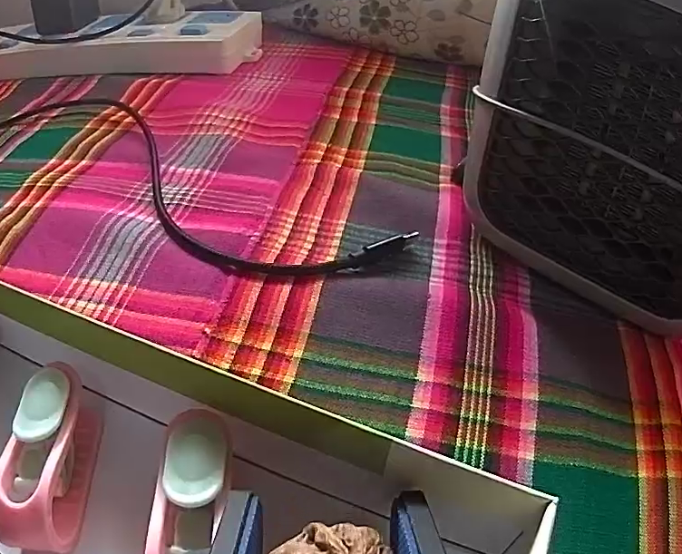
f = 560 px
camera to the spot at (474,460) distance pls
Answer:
Approximately 0.149 m
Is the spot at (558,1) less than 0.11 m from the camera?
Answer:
No
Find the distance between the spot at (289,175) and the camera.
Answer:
Approximately 0.251 m
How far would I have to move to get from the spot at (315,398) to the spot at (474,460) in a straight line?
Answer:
Approximately 0.050 m
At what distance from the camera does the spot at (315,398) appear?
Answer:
Approximately 0.161 m
